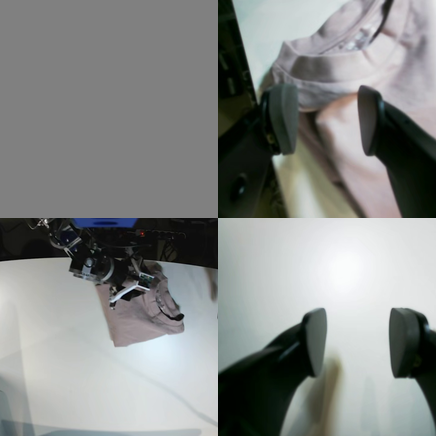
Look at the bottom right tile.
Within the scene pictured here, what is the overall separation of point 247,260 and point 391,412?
0.22 m

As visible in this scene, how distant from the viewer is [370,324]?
7.34 inches

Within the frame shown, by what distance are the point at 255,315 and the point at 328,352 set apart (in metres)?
0.08

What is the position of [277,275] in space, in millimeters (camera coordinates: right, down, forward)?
(-47, -51, 175)

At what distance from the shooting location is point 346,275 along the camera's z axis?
0.608 ft

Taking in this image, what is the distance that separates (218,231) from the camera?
0.17 meters

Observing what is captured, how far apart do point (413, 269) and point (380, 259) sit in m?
0.05

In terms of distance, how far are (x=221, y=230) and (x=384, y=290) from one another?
0.562ft

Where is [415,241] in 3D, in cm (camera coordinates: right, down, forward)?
(11.9, -11.6, 20.4)

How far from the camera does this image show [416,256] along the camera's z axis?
0.663 feet

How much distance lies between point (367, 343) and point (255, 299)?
121 mm

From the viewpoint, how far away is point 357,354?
0.18 metres

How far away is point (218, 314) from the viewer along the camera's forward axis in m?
0.17

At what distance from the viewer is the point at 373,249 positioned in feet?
0.63

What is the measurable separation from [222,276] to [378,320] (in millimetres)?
158

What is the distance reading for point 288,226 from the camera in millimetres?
179

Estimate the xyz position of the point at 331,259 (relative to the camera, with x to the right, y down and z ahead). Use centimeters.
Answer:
(0.6, -7.4, 18.4)

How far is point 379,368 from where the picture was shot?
184 millimetres
